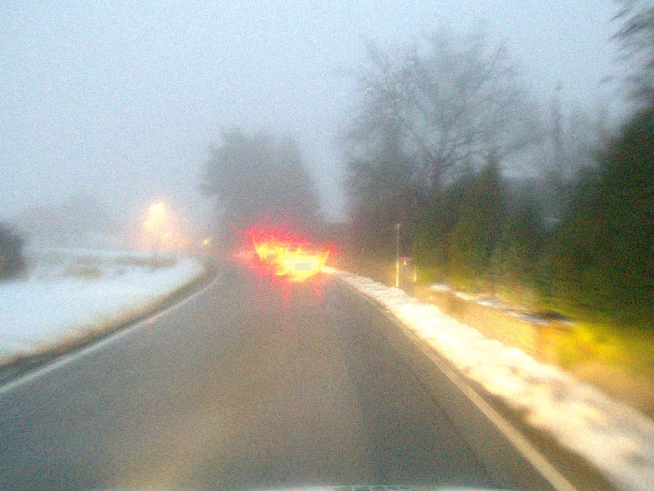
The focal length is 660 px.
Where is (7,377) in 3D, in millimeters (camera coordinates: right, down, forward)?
(-3684, 1452, 7762)

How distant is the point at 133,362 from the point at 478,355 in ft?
14.5

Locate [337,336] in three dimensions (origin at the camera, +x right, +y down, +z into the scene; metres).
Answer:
(0.17, 1.44, 11.02)

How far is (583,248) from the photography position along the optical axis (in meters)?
6.44

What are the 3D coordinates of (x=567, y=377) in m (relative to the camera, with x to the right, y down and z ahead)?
(2.52, 1.32, 6.85)

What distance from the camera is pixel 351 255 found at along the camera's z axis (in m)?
33.5

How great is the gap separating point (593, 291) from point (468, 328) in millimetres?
5383

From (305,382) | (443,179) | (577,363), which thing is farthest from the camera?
(443,179)

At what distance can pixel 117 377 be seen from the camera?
294 inches

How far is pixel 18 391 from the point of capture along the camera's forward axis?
268 inches

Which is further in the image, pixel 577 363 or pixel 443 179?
pixel 443 179

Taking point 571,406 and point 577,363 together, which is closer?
point 571,406

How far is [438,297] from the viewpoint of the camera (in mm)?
14614

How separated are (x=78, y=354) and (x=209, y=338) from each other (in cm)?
218

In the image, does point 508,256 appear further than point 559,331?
Yes

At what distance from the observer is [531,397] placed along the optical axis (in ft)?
20.6

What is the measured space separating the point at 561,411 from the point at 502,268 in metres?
4.24

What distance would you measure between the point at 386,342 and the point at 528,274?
96.7 inches

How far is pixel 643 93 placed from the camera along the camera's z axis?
5874mm

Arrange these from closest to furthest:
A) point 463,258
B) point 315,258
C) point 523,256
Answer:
point 523,256
point 463,258
point 315,258

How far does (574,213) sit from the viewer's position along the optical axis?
21.4 ft

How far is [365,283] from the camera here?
23.3 meters

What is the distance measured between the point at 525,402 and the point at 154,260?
2861cm
